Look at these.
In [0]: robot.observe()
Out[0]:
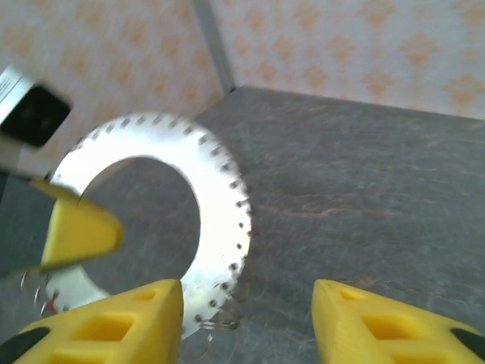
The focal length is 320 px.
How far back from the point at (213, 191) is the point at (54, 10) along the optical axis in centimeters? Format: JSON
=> {"estimate_cm": 40.2}
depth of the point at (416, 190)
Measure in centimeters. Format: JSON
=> {"estimate_cm": 40.9}
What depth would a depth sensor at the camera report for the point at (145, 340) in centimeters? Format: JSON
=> {"estimate_cm": 6.3}
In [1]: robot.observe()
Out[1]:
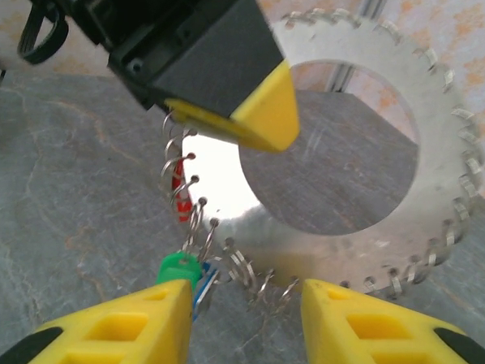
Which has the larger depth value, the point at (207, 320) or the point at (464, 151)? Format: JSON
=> {"estimate": "point at (207, 320)"}
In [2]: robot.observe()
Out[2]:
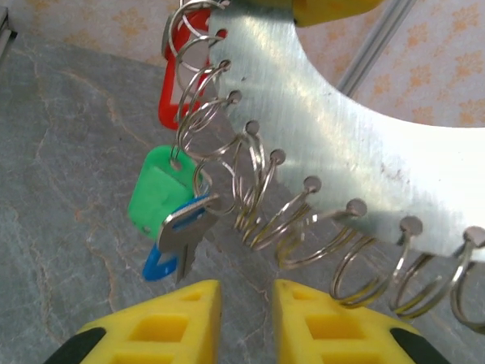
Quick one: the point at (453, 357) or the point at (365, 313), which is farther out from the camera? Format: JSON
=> {"estimate": "point at (453, 357)"}
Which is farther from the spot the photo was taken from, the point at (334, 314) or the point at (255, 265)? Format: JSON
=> {"estimate": "point at (255, 265)"}
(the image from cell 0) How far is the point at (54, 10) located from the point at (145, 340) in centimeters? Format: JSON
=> {"estimate_cm": 70.8}
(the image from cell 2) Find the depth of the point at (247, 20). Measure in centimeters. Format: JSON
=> {"estimate_cm": 9.3}
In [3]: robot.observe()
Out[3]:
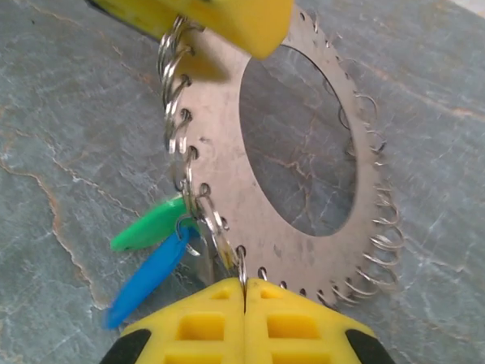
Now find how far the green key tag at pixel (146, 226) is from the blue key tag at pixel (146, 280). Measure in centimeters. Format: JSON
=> {"estimate_cm": 2.0}
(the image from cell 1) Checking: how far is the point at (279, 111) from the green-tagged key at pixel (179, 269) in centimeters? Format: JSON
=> {"estimate_cm": 8.4}
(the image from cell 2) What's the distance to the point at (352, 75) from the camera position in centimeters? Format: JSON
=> {"estimate_cm": 79.6}
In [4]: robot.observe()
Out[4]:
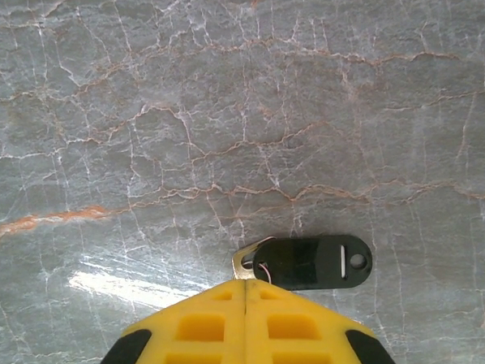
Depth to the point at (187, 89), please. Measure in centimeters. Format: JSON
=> {"estimate_cm": 13.2}
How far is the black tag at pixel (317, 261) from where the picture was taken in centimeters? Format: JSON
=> {"estimate_cm": 12.9}
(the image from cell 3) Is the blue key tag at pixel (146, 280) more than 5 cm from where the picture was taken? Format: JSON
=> {"estimate": true}
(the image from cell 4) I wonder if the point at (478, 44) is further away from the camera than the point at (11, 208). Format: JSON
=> {"estimate": false}
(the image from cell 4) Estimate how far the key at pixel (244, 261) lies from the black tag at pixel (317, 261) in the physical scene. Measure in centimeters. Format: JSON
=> {"estimate_cm": 3.0}
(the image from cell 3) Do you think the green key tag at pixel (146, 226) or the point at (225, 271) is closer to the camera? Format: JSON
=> {"estimate": "point at (225, 271)"}
